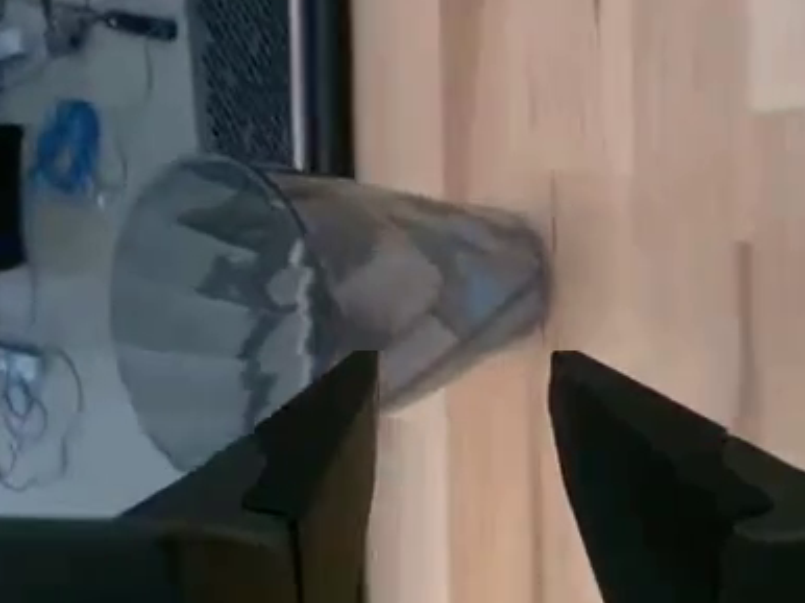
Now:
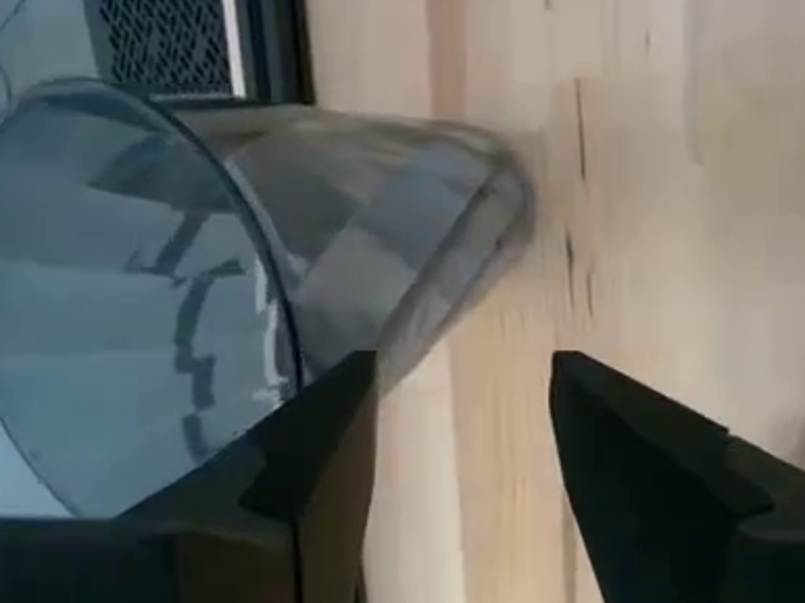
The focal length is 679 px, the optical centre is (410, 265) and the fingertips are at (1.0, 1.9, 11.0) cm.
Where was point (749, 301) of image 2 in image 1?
[682, 363]
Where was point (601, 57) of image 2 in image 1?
[570, 154]
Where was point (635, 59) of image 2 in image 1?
[595, 156]
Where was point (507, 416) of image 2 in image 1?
[493, 472]
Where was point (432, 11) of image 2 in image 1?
[447, 116]
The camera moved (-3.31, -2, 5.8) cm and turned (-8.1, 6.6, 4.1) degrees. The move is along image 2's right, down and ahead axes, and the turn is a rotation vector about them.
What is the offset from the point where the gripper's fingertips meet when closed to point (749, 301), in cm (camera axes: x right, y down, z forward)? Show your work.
Same point in image 1: (682, 363)
Lens distortion: small
With the camera's turn undone = (682, 363) rotated by (8.1, -6.6, -4.1) degrees = (596, 248)
Disparity in x = 596 - 749 = -153 px
Pixels from centre = 596 - 410 = 186 px
Depth = (focal length · move right - pixels from centre · move ahead) / disparity = (679 · (-3.31) - 186 · 5.8) / (-153) = (-2247.49 - 1078.8) / (-153) = -3326.29 / (-153) = 21.7 cm
Right of the camera = (x - centre x) · depth / focal length = (749 - 410) · 21.7 / 679 = 10.8 cm
Down from the camera = (y - centre y) · depth / focal length = (301 - 265) · 21.7 / 679 = 1.2 cm
Offset = (right, down, depth) - fingertips = (10.8, 1.2, 21.7) - (1.0, 1.9, 11.0) = (9.8, -0.7, 10.7) cm
Between the fingers? no
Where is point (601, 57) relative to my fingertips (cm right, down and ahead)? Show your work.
Same point in image 1: (570, 154)
Lens distortion: small
With the camera's turn undone = (570, 154) rotated by (8.1, -6.6, -4.1) degrees = (481, 47)
Disparity in x = 481 - 601 = -120 px
Pixels from centre = 481 - 410 = 71 px
Depth = (focal length · move right - pixels from centre · move ahead) / disparity = (679 · (-3.31) - 71 · 5.8) / (-120) = (-2247.49 - 411.8) / (-120) = -2659.29 / (-120) = 22.2 cm
Right of the camera = (x - centre x) · depth / focal length = (601 - 410) · 22.2 / 679 = 6.2 cm
Down from the camera = (y - centre y) · depth / focal length = (57 - 265) · 22.2 / 679 = -6.8 cm
Offset = (right, down, depth) - fingertips = (6.2, -6.8, 22.2) - (1.0, 1.9, 11.0) = (5.2, -8.7, 11.2) cm
Between the fingers? no
